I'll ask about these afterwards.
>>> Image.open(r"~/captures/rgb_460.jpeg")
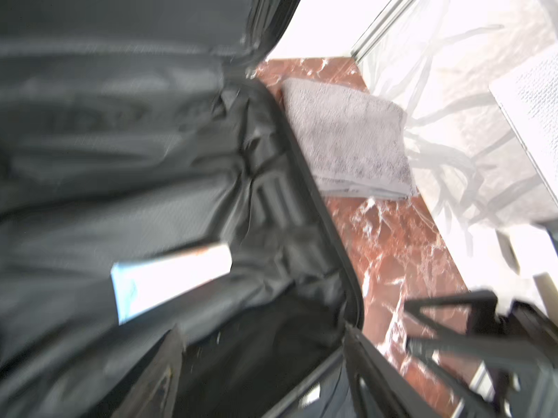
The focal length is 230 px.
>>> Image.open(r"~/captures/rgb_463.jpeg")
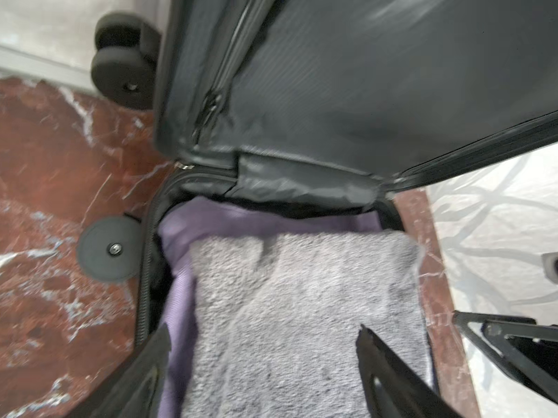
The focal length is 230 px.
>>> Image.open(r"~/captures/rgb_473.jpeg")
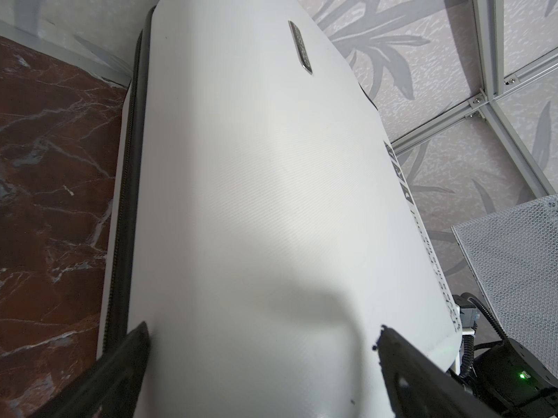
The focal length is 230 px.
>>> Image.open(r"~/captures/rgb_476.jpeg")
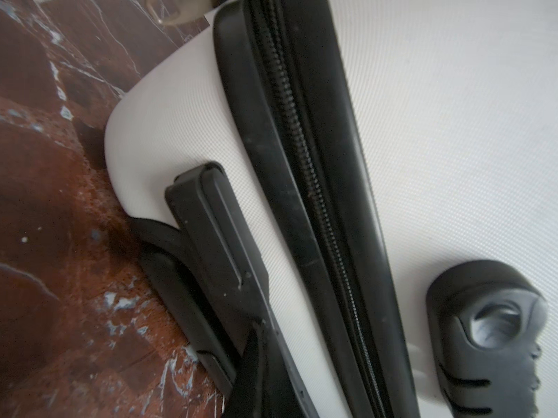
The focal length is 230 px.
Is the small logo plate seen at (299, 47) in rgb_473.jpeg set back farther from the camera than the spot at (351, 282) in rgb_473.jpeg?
Yes
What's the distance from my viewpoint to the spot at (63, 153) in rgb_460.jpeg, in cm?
23.9
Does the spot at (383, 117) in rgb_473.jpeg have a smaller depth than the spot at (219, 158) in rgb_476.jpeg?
No
